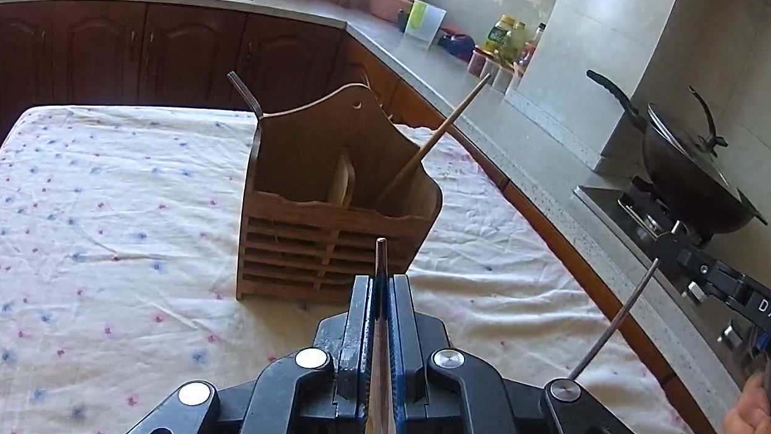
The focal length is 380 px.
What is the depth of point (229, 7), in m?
1.088
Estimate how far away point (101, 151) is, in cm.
38.5
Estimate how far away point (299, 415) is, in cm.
6.1
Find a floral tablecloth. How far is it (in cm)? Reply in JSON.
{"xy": [88, 248], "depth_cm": 27.6}
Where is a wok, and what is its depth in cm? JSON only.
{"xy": [696, 174], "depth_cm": 48.0}
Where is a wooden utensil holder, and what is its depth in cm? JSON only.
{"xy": [328, 217], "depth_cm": 27.2}
